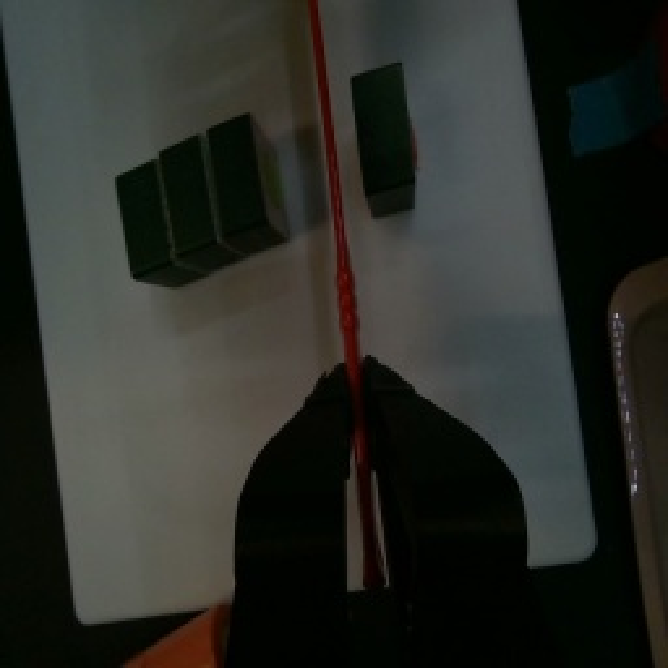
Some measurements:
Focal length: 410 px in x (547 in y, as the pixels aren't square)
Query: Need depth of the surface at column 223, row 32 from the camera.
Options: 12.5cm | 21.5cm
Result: 21.5cm
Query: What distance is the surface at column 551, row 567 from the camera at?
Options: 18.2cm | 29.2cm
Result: 18.2cm
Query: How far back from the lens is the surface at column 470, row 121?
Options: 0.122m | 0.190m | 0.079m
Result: 0.190m
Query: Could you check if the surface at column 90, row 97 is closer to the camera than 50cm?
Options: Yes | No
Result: Yes
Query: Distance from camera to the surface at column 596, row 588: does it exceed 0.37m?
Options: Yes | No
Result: No
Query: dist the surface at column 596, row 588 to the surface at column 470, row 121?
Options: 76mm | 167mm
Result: 167mm
